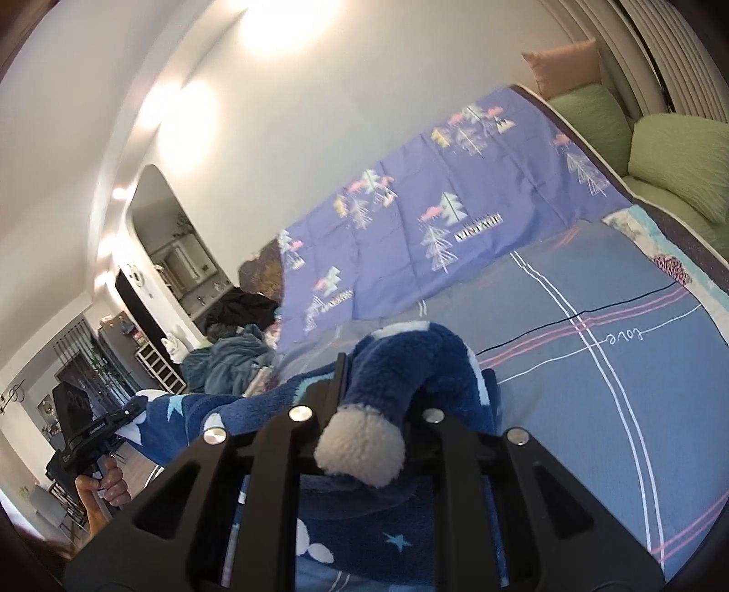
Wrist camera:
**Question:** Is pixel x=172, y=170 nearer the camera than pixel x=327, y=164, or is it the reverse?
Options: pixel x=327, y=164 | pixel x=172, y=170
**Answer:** pixel x=327, y=164

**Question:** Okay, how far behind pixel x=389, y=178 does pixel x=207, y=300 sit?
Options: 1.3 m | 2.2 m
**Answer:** 2.2 m

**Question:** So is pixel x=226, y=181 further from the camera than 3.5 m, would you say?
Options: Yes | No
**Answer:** No

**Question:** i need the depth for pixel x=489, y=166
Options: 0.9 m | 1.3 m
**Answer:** 0.9 m

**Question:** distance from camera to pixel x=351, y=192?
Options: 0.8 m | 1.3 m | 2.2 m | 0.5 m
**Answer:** 1.3 m

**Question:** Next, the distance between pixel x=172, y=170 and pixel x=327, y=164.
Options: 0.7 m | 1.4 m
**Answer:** 1.4 m

